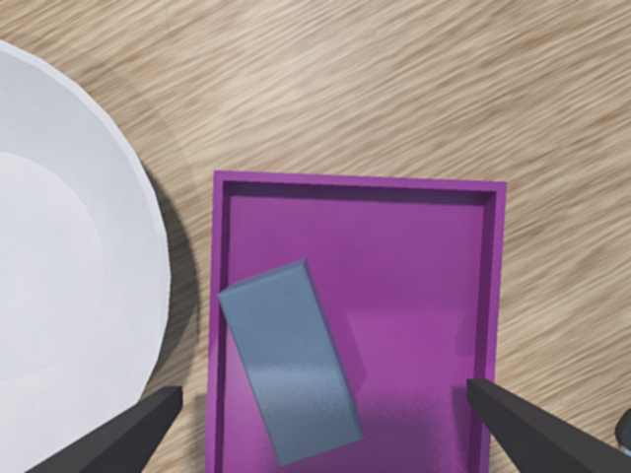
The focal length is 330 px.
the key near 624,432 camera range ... 13.3 cm.
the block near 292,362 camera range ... 10.6 cm.
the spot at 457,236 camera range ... 13.0 cm.
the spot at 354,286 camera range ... 13.2 cm.
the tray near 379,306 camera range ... 13.2 cm.
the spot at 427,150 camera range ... 13.2 cm.
